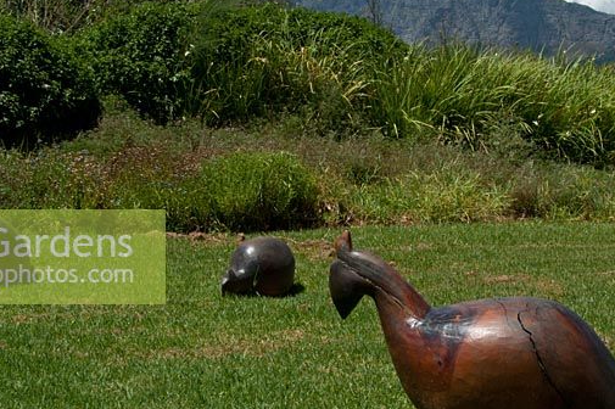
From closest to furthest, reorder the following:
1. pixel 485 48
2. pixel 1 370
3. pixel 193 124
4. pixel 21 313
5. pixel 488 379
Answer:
1. pixel 488 379
2. pixel 1 370
3. pixel 21 313
4. pixel 193 124
5. pixel 485 48

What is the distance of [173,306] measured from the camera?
24.5ft

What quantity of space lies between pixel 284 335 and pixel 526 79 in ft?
35.2

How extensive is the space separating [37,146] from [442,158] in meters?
5.70

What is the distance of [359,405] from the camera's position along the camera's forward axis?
5.06 metres

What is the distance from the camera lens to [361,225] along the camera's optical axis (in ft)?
38.3

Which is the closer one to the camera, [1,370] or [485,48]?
[1,370]

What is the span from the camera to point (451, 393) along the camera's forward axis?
163 inches

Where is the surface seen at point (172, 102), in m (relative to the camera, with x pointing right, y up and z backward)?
(-2.13, 1.60, -15.14)

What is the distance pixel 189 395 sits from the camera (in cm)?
522

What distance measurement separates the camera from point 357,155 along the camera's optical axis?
520 inches

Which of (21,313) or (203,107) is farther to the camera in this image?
(203,107)

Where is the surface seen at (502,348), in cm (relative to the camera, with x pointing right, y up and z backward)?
(83, -62, -404)

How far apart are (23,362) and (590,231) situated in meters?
7.63

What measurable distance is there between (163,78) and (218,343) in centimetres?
933

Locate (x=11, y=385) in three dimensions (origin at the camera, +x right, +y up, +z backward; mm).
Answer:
(-1634, -1000, -5391)

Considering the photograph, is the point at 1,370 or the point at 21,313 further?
the point at 21,313

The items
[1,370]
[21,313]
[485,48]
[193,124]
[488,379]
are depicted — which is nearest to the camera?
[488,379]

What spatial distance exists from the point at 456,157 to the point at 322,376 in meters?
8.57

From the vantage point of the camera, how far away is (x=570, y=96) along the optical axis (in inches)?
631

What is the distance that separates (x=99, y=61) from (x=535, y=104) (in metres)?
7.13

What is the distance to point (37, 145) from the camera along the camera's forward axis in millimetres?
13466

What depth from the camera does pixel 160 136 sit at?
13249 mm
